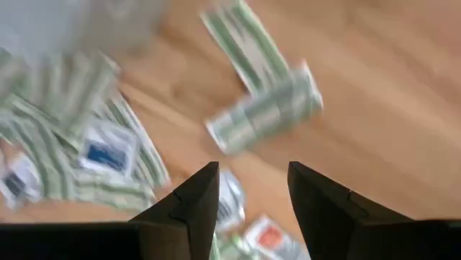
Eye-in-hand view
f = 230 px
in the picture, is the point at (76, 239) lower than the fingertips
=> Yes.
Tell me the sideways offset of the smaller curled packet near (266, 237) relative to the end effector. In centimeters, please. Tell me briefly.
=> Should be 1.8 cm to the right.
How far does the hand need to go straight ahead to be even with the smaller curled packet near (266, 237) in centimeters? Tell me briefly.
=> About 6.8 cm.
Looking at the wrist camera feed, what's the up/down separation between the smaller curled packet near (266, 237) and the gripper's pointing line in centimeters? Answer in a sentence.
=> It's 10.9 cm down.
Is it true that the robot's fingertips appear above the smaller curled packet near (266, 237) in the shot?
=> Yes.
